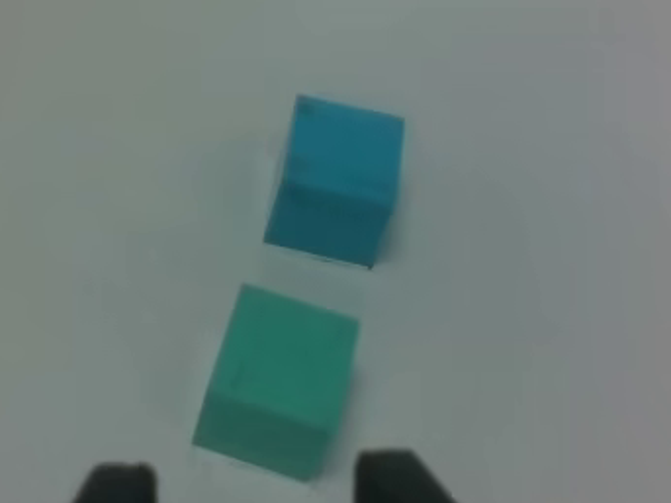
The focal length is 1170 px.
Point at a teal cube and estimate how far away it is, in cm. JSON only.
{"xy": [280, 380], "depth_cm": 35.8}
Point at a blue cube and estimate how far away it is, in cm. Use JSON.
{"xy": [341, 175], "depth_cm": 40.7}
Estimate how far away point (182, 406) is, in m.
0.387
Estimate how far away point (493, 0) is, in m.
0.535
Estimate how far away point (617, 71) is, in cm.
51.5
